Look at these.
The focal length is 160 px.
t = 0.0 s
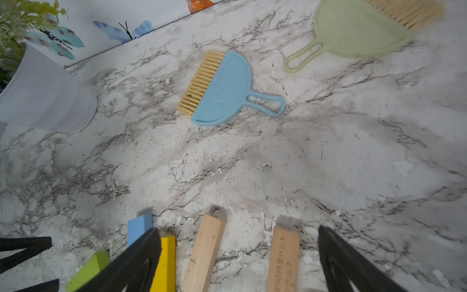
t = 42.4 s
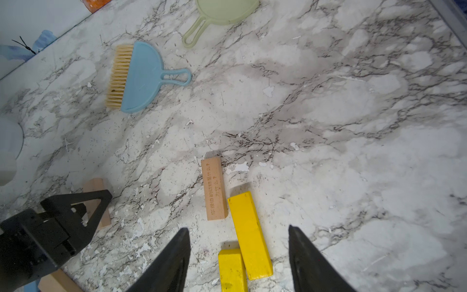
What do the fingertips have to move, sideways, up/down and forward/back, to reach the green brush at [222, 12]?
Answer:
Looks like 2.3 cm left, 14.8 cm up and 26.1 cm forward.
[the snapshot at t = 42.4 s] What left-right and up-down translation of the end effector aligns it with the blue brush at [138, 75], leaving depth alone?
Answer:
That's 16.8 cm left and 6.2 cm up.
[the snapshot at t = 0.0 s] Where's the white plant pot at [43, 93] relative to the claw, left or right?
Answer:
Going by the photo, left.
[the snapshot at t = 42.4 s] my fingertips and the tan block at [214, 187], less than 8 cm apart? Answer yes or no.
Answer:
no
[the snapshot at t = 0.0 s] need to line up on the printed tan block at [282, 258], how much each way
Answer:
The move is 4.4 cm right and 6.9 cm down.
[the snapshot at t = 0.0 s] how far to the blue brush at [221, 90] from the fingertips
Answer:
The gap is 19.5 cm.
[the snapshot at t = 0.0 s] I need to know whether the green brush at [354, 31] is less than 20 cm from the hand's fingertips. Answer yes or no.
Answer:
no
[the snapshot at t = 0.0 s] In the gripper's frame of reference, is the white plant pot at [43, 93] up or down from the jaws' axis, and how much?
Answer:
The white plant pot at [43, 93] is 4.1 cm up.
